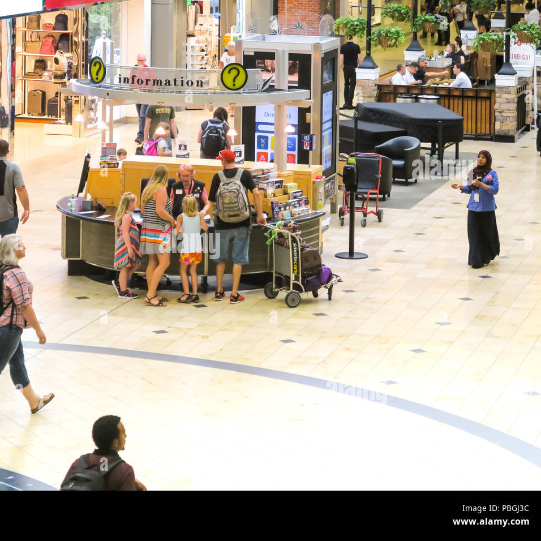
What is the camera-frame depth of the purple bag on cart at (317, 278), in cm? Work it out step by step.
Edges: (305, 292), (330, 268)
Actual size across the line of sight ≈ 34.2 cm
Size in the image = sqrt((330 - 305)^2 + (292 - 268)^2) = 35 px
Focal length ≈ 1120 px
Depth = focal length * actual size / size in the image = 1120 * 34.2 / 35 = 1094.4 cm
